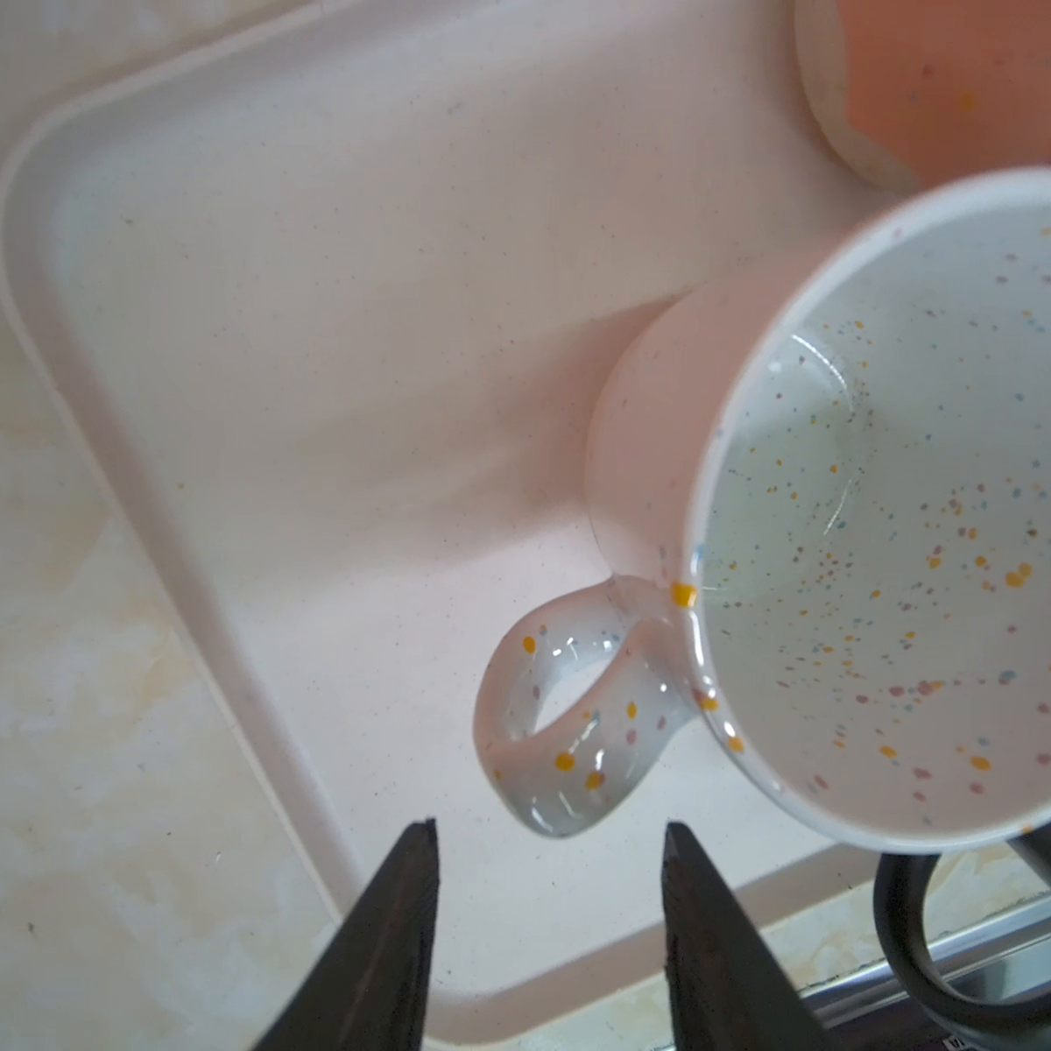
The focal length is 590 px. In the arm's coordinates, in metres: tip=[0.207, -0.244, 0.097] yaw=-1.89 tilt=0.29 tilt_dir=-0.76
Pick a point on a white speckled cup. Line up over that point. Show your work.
White speckled cup: pixel (802, 432)
Where the gripper would land: (516, 639)
Error right in the image ≈ 0.082 m
Error up in the image ≈ 0.057 m
Image right, in the arm's axes = (cos(yaw), sin(yaw)) = (cos(-1.89), sin(-1.89)) = (-0.314, -0.949)
Image up, in the arm's axes = (-sin(yaw), cos(yaw)) = (0.949, -0.314)
Move = error right · image right + error up · image up = 0.082 · (-0.314, -0.949) + 0.057 · (0.949, -0.314) = (0.028, -0.096) m
Target = tip + move = (0.207, -0.244) + (0.028, -0.096) = (0.235, -0.340) m
Length of the move = √(0.028² + (-0.096)²) = 0.100 m
Lined up before the move (within 0.02 m)? 0.100 ≥ 0.02, so no
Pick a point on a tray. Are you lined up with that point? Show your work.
Tray: pixel (342, 246)
Where the gripper would land: (516, 639)
Error right in the image ≈ -0.042 m
Error up in the image ≈ 0.101 m
Image right, in the arm's axes = (cos(yaw), sin(yaw)) = (cos(-1.89), sin(-1.89)) = (-0.314, -0.949)
Image up, in the arm's axes = (-sin(yaw), cos(yaw)) = (0.949, -0.314)
Move = error right · image right + error up · image up = -0.042 · (-0.314, -0.949) + 0.101 · (0.949, -0.314) = (0.109, 0.008) m
Target = tip + move = (0.207, -0.244) + (0.109, 0.008) = (0.316, -0.236) m
Length of the move = √(0.109² + 0.008²) = 0.109 m
Lined up (within 0.02 m)? 0.109 ≥ 0.02, so no
